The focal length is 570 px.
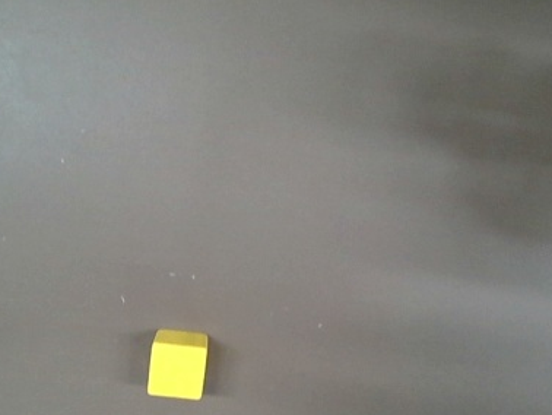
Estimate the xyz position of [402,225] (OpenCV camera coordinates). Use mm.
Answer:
(118, 18, 547)

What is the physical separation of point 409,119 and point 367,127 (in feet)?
0.130

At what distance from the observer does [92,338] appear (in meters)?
0.535

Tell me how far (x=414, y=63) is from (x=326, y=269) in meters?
0.205

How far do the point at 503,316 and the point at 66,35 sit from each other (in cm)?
49.1

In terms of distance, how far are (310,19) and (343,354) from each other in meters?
0.316

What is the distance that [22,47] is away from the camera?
1.703 feet

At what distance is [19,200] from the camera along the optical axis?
525 mm

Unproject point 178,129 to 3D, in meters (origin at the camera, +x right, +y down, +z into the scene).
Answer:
(-0.091, -0.072, 0.531)

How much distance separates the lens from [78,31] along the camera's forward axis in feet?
1.711

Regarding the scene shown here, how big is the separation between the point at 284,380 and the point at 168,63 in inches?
12.68

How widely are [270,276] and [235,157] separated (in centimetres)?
11.8

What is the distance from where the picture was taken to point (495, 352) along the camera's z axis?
559 millimetres

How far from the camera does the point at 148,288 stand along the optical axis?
536 mm

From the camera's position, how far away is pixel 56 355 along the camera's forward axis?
0.533 m

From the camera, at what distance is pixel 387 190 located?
545 mm

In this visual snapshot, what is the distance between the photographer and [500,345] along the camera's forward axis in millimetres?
559

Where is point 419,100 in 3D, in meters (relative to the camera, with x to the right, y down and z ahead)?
(0.131, -0.098, 0.543)
